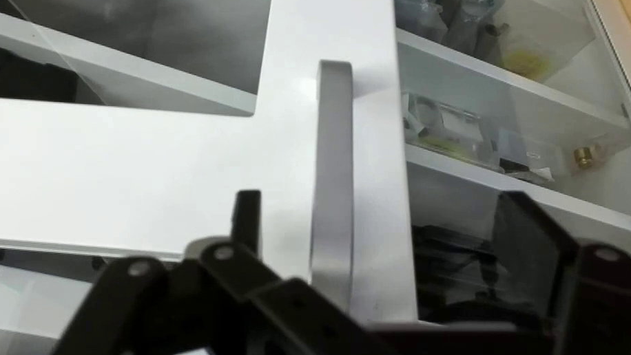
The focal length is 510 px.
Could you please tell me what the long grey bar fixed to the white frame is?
It is a handle.
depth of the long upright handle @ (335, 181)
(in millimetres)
about 165 millimetres
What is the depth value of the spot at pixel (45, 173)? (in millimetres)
about 189 millimetres
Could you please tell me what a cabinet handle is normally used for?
It is normally gripped to pull a cabinet door open or push it closed.
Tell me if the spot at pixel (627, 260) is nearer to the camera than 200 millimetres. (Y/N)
Y
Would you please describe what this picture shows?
A black gripper is in front of a white-framed cabinet with clear panels, and various items can be seen on the shelves inside.
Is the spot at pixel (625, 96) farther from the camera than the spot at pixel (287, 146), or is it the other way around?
the spot at pixel (625, 96)
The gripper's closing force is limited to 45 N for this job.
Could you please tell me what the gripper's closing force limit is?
The closing force limit is 45 N.
